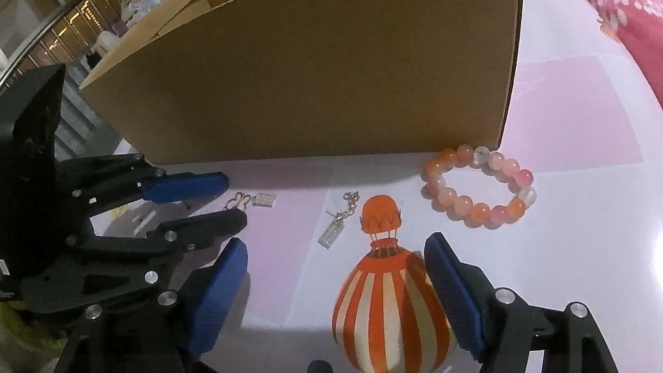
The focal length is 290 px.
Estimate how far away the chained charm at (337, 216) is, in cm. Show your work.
Real size ≈ 3.5 cm
Opposite edges: (319, 243), (354, 191)
Size in the image = √((354 − 319)² + (243 − 191)²) = 63 px
Distance from the camera = focal length × real size ÷ size in the image = 290 × 3.5 ÷ 63 = 16.1 cm
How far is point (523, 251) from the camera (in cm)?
10.8
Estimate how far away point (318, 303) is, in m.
0.130
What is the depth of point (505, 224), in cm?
11.9
